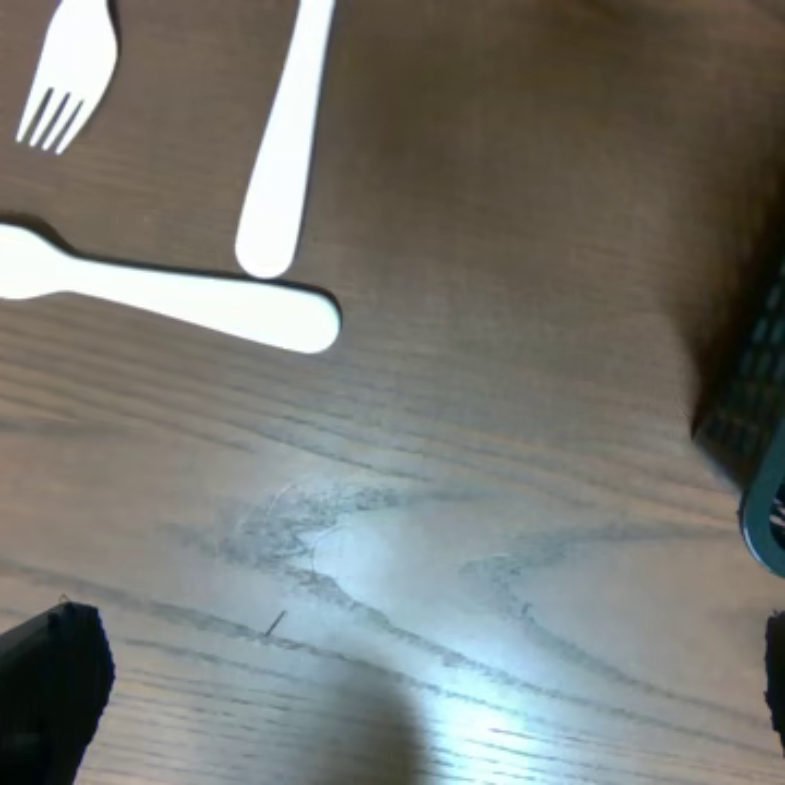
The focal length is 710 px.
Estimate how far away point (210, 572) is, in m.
0.284
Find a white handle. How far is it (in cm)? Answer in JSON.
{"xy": [275, 315], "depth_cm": 26.9}
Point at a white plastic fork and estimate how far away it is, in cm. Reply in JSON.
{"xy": [77, 66], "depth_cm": 25.7}
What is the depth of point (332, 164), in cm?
26.3
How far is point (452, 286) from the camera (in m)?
0.269
